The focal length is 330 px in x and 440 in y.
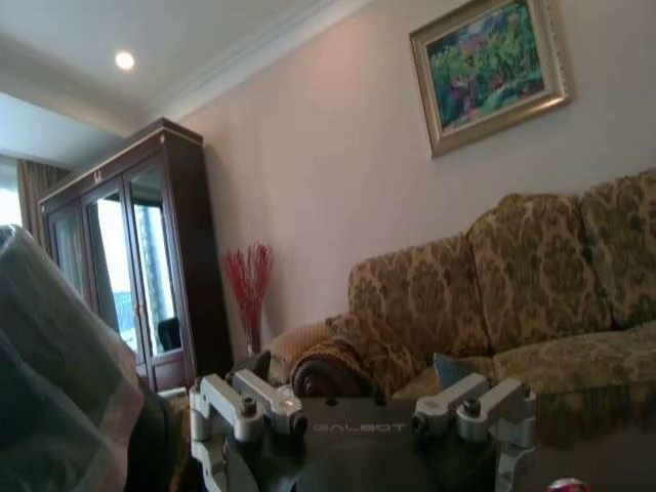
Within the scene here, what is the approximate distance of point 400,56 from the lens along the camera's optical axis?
7.508 ft

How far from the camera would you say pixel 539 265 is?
5.496 feet

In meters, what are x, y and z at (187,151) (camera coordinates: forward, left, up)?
(2.699, 1.169, 0.599)

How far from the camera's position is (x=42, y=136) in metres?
2.731

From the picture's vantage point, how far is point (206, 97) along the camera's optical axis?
2.910 meters

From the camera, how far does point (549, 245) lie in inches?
66.03

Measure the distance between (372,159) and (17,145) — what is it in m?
2.915

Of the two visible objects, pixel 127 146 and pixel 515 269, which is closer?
pixel 515 269

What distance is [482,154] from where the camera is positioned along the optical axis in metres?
2.093

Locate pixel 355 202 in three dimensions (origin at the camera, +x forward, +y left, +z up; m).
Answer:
(2.386, -0.173, 0.253)

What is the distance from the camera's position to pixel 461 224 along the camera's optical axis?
2118mm

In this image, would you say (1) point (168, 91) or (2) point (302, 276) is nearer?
(2) point (302, 276)

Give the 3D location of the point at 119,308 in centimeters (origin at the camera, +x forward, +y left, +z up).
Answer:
(265.9, 170.2, -35.4)

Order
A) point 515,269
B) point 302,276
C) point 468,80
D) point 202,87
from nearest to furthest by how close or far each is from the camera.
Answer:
point 515,269
point 468,80
point 302,276
point 202,87

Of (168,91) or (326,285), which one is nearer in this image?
(326,285)

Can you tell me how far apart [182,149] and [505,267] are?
2.386 m

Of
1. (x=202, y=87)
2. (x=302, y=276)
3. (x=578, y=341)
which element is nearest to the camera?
(x=578, y=341)

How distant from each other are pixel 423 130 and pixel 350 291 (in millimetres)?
949

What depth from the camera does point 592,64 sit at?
1.890m

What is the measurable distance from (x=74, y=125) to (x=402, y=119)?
8.645 ft

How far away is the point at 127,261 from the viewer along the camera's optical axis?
8.614 feet

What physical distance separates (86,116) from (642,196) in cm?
375.4

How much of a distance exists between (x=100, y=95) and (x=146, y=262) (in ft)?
4.057
